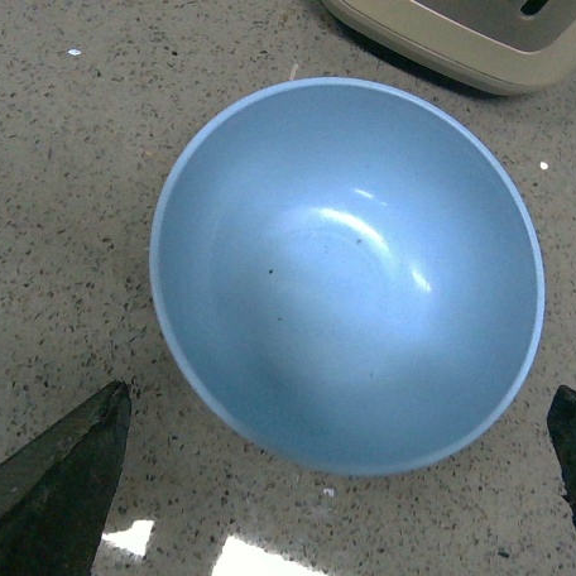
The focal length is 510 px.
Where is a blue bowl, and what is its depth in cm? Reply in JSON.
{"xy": [348, 270], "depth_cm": 22.0}
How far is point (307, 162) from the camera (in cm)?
20.1
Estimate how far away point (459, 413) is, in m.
0.17
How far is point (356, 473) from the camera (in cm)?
14.9
